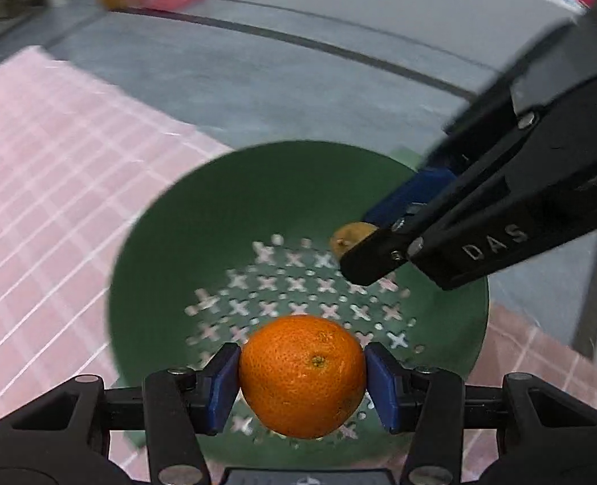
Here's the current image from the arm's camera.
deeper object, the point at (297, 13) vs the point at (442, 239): the point at (297, 13)
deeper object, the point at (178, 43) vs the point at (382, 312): the point at (178, 43)
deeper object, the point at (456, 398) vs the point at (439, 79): the point at (439, 79)
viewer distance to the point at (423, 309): 27.2 cm
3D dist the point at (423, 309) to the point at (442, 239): 15.9 cm
